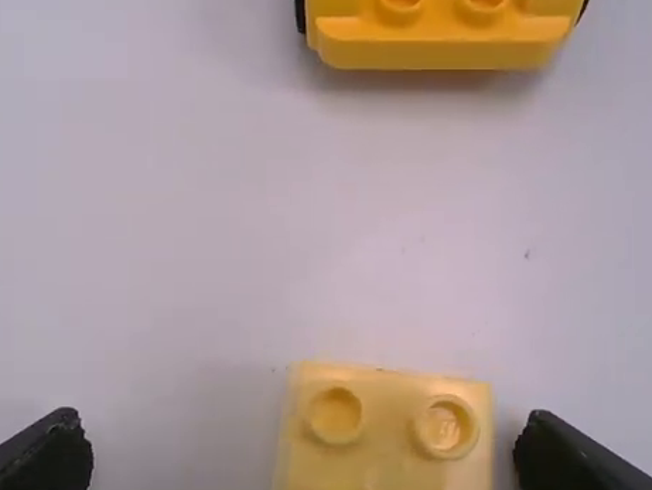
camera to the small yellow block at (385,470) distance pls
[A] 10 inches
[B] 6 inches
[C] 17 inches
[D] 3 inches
D
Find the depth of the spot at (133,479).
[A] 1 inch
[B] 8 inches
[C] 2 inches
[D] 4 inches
D
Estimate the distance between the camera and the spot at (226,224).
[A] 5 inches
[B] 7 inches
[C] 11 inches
A
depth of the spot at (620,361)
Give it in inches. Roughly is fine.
4 inches
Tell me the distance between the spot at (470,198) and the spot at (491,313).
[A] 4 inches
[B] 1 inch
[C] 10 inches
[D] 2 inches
B
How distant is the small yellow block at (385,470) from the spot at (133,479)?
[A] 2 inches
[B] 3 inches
A
